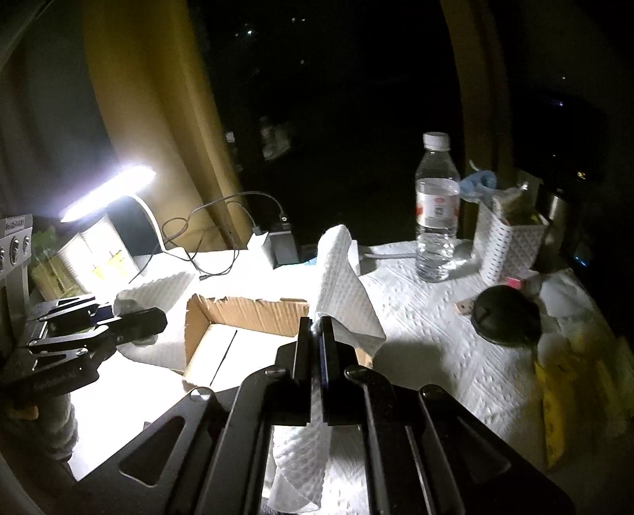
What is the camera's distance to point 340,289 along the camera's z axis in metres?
0.151

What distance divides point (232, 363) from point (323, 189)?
513 mm

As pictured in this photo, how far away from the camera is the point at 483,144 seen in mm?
620

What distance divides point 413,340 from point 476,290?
0.142 m

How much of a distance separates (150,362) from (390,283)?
0.343 m

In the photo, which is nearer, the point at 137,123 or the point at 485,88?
the point at 137,123

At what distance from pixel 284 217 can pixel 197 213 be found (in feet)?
1.036

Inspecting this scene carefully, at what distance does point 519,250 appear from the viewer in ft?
0.884

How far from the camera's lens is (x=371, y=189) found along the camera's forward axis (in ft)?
2.203

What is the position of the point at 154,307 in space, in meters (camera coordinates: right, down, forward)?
(-0.113, 0.034, 0.142)

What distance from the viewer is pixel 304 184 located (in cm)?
65.2

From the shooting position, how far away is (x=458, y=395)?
21.3cm

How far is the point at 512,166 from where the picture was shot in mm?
653

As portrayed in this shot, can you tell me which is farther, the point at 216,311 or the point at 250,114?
the point at 250,114

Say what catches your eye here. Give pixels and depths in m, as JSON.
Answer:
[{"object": "cardboard box", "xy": [254, 336], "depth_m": 0.337}]

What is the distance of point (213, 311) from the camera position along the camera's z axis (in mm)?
348

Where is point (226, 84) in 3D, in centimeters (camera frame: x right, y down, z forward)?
(-22.8, -44.8, 48.0)

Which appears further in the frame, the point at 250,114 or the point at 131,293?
the point at 250,114
